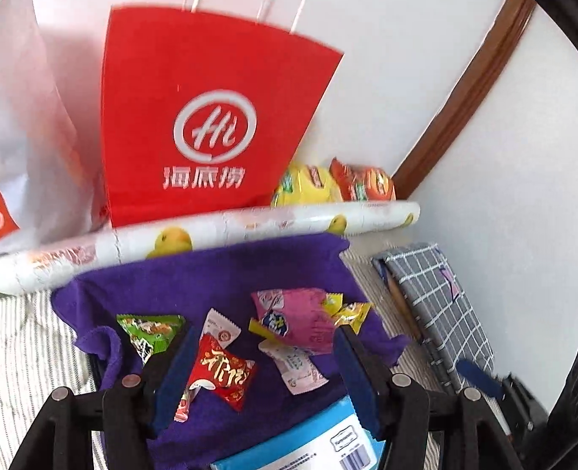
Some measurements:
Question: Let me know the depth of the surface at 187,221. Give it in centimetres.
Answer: 26.7 cm

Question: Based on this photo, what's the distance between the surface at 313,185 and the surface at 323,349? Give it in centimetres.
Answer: 28.7 cm

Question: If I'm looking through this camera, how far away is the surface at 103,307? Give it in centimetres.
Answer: 20.5 cm

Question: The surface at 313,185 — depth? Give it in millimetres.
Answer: 442 mm

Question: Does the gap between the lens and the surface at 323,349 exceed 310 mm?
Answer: no

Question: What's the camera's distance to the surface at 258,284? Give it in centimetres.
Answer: 31.8 cm

